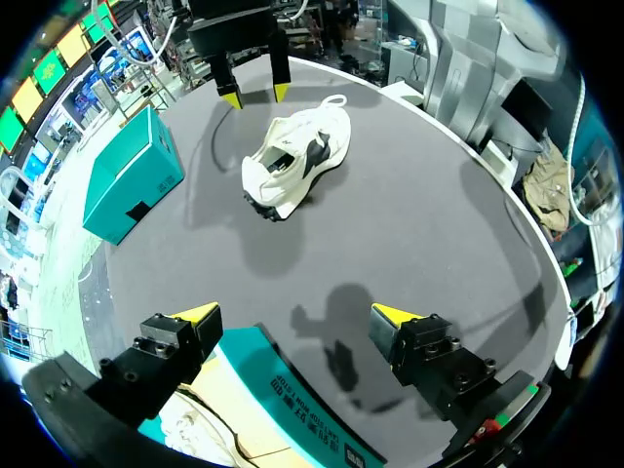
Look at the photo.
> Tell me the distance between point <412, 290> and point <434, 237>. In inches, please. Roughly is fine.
approx. 4 inches
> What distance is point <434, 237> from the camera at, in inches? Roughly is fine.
approx. 12 inches
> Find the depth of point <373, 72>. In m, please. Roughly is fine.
approx. 1.63 meters
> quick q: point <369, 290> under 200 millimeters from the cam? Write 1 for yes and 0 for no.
0
